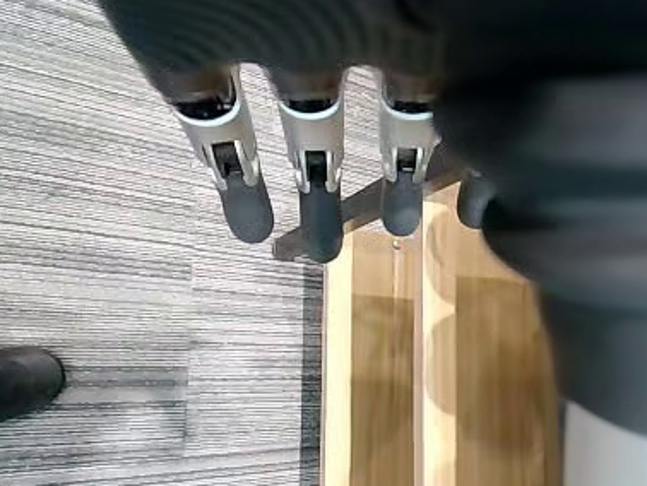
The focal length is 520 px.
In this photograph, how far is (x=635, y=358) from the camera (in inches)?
1.94

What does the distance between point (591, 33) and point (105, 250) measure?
0.576m

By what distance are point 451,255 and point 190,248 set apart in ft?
1.052

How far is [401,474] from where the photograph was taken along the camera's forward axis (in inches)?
21.65

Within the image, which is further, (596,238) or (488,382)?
(488,382)

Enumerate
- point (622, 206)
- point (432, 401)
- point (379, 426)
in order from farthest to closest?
point (379, 426) → point (432, 401) → point (622, 206)

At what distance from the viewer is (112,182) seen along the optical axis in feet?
1.898

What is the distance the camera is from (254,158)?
15.1cm

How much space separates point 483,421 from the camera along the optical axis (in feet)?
1.273

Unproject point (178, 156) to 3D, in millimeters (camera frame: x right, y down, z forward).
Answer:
(-163, -95, 617)

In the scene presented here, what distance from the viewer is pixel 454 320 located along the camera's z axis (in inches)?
15.60

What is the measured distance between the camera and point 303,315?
651 mm

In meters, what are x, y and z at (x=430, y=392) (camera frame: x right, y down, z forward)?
(0.082, 0.114, 0.378)

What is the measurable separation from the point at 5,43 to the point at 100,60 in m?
0.084

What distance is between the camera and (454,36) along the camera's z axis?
0.155ft

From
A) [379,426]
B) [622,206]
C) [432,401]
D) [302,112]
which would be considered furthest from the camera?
[379,426]

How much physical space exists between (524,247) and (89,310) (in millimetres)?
558

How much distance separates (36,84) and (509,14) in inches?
24.45

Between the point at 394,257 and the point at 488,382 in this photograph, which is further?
the point at 394,257

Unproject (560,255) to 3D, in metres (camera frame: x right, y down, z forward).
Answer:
(0.023, 0.001, 0.049)

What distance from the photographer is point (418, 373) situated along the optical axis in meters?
0.392

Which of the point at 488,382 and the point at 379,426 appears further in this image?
the point at 379,426

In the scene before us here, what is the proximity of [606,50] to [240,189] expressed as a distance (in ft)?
0.416
